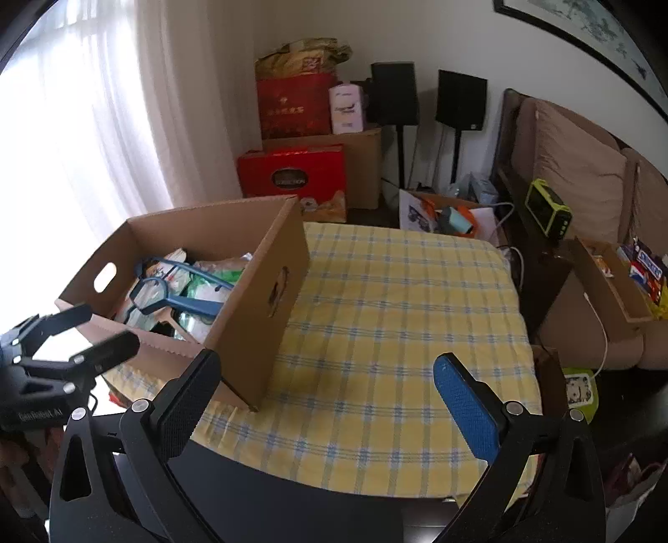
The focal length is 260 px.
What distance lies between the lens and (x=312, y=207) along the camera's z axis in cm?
77.7

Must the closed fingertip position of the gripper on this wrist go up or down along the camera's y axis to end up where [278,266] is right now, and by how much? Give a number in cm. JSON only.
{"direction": "up", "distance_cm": 4.8}

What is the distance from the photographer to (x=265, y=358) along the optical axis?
0.811 ft

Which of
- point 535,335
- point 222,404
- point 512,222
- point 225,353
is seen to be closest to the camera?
point 225,353

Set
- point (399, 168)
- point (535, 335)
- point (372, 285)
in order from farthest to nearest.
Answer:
point (399, 168) → point (535, 335) → point (372, 285)

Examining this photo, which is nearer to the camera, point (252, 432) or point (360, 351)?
point (252, 432)

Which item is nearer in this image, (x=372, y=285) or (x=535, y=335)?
(x=372, y=285)

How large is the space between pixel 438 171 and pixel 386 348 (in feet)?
3.353

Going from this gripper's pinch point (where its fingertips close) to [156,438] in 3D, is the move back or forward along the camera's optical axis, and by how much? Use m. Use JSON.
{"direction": "back", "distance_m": 0.079}

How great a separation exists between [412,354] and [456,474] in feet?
0.473

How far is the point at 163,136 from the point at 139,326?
35.4 cm

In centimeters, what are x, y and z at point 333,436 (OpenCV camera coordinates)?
(0.6, 14.9, 20.8)

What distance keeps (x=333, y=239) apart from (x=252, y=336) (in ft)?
0.846

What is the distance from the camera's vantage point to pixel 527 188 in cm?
64.2

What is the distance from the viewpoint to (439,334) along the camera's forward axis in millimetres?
280

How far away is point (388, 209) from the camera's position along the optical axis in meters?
0.845

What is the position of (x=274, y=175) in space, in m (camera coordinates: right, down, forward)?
(-0.158, -0.303, 0.715)

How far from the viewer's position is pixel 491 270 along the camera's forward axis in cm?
34.7

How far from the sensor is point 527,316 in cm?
48.4

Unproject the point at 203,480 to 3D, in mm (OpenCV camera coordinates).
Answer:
(-124, 203, 174)

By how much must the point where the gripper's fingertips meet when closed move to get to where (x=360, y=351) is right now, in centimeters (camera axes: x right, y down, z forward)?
(3.6, 4.7, 14.8)

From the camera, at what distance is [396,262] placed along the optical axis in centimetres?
38.2

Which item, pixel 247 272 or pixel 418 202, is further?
pixel 418 202

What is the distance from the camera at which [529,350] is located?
0.241 m

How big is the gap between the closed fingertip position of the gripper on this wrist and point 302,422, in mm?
141

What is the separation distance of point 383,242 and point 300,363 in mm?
245

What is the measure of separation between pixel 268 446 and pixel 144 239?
1.464 feet
